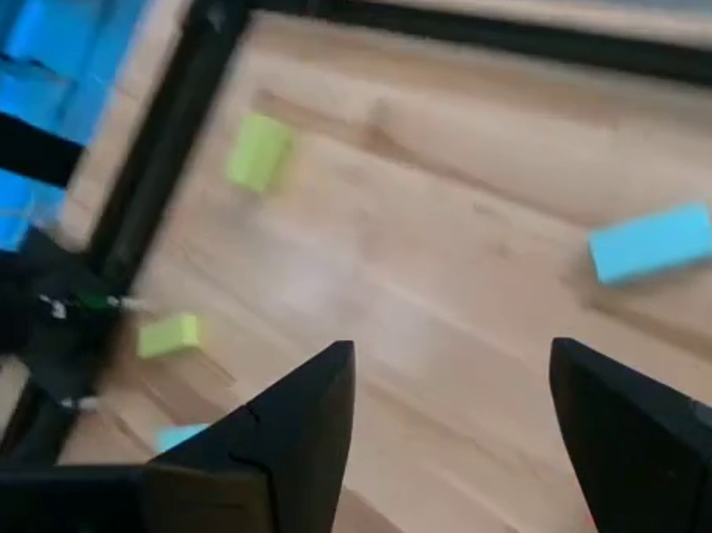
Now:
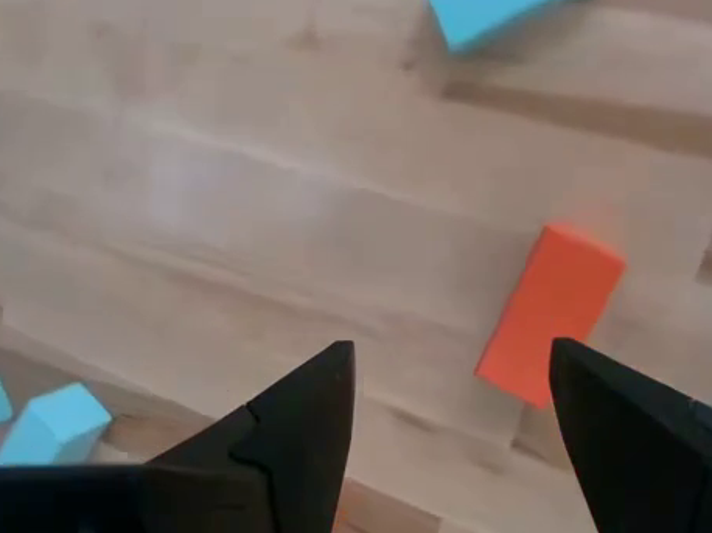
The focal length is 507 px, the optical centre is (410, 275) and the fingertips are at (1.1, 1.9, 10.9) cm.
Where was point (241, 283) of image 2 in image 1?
[417, 405]
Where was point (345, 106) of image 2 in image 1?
[516, 298]
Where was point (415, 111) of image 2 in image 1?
[564, 312]
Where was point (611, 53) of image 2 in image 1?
out of view
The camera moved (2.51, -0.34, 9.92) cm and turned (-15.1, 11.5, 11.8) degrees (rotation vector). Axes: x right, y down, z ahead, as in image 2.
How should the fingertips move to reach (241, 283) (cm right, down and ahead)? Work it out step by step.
Match in image 1: (417, 405)
Lens distortion: small
Corrected for the turn = (417, 405) rotated by (15.1, -11.5, -11.8) degrees = (328, 276)
Shift in x = 328 - 241 = 87 px
Pixels from centre = 328 - 410 = -82 px
Depth = (focal length * move right - pixels from centre * move ahead) / shift = (507 * 2.51 - (-82) * 9.92) / 87 = (1272.57 - (-813.44)) / 87 = 2086.01 / 87 = 24.0 cm
Right of the camera = (x - centre x) * depth / focal length = (241 - 410) * 24.0 / 507 = -8.0 cm
Down from the camera = (y - centre y) * depth / focal length = (283 - 275) * 24.0 / 507 = 0.4 cm
Offset = (right, down, depth) - fingertips = (-8.0, 0.4, 24.0) - (1.1, 1.9, 10.9) = (-9.1, -1.5, 13.1) cm
Is that point where the fingertips would close? no
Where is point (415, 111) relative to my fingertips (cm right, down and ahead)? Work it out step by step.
Match in image 1: (564, 312)
Lens distortion: small
Corrected for the turn = (564, 312) rotated by (15.1, -11.5, -11.8) degrees = (451, 157)
Shift in y = 157 - 111 = 46 px
Pixels from centre = 157 - 275 = -118 px
Depth = (focal length * move down - pixels from centre * move ahead) / shift = (507 * (-0.34) - (-118) * 9.92) / 46 = (-172.38 - (-1170.56)) / 46 = 998.18 / 46 = 21.7 cm
Right of the camera = (x - centre x) * depth / focal length = (415 - 410) * 21.7 / 507 = 0.2 cm
Down from the camera = (y - centre y) * depth / focal length = (111 - 275) * 21.7 / 507 = -7.0 cm
Offset = (right, down, depth) - fingertips = (0.2, -7.0, 21.7) - (1.1, 1.9, 10.9) = (-0.9, -8.9, 10.8) cm
Is that point where the fingertips would close? no
